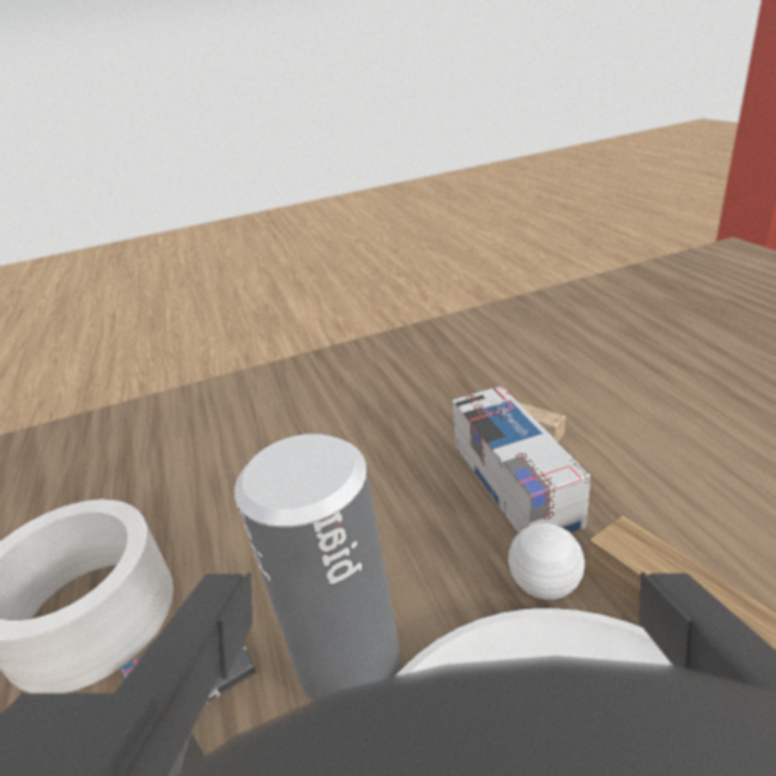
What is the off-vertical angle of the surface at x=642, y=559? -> Approximately 90 deg
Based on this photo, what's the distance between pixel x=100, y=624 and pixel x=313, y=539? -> Approximately 161 mm
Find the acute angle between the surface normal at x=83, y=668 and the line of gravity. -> Approximately 90 deg
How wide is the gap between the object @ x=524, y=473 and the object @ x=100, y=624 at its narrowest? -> Approximately 211 mm
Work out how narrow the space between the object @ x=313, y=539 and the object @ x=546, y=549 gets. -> Approximately 70 mm
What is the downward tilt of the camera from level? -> Approximately 32 deg
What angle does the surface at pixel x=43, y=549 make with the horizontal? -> Approximately 90 deg
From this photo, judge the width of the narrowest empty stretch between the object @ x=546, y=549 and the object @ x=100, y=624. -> Approximately 201 mm
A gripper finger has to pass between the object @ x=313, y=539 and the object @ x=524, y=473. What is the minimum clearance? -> Approximately 99 mm
